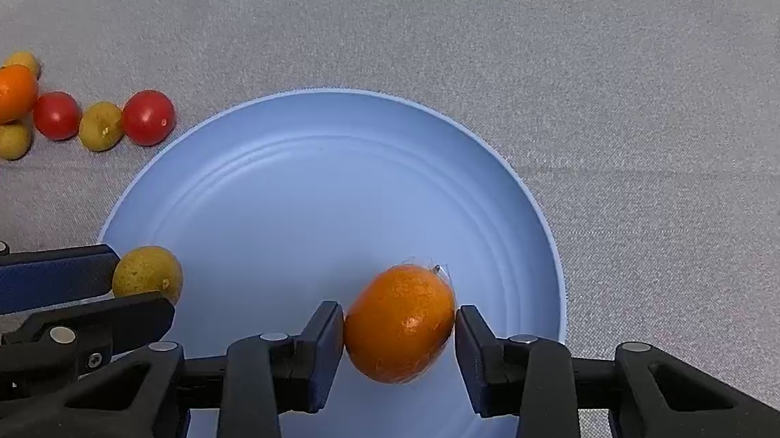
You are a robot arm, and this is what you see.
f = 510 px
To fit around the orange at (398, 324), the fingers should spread 1.1 in.
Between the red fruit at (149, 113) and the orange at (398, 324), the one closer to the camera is the orange.
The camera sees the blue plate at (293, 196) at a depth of 9.3 in.
